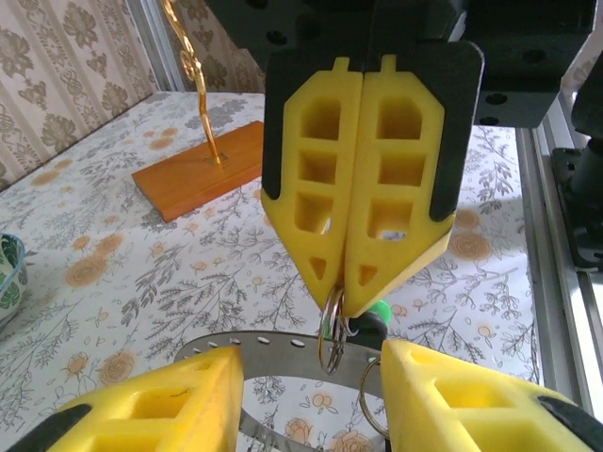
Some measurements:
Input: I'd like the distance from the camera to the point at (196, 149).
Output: Maybe 0.538 m.
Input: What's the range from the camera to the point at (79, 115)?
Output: Roughly 0.666 m from the viewpoint.
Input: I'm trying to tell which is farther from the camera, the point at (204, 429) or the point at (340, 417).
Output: I think the point at (340, 417).
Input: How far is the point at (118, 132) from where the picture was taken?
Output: I'd estimate 0.666 m.
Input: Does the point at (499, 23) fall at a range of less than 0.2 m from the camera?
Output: Yes
